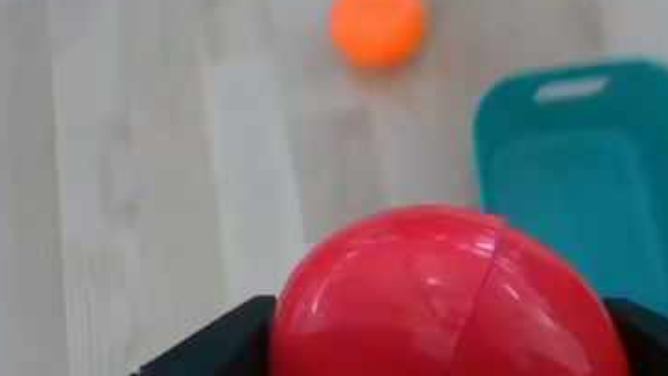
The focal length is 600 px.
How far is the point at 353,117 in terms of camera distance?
0.33m

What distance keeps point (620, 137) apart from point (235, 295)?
0.716 ft

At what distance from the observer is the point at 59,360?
32.8cm

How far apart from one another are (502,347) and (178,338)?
10.68 inches

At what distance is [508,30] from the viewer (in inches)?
13.03

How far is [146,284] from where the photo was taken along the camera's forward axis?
33.0 cm

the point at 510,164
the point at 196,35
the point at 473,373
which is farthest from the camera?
the point at 196,35

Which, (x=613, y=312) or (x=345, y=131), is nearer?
(x=613, y=312)

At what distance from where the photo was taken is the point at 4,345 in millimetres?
336

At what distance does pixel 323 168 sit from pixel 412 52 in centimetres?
8.2

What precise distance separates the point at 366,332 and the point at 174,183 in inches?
11.03

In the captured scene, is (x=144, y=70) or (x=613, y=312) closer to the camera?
(x=613, y=312)

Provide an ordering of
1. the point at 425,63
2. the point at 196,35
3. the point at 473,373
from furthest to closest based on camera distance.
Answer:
the point at 196,35 → the point at 425,63 → the point at 473,373

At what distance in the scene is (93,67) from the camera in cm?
37.3

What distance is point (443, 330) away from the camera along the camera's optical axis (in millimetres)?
77

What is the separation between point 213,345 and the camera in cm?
8.5

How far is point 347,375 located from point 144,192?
0.939 feet

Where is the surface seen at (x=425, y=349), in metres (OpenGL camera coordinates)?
(0.012, -0.021, -0.077)

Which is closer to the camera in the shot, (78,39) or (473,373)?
(473,373)

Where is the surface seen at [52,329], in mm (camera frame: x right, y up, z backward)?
(-150, -77, -333)

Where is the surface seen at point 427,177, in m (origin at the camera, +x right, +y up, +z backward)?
(0.050, 0.005, -0.317)

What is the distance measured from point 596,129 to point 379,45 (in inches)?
4.80

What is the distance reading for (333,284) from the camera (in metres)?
0.08
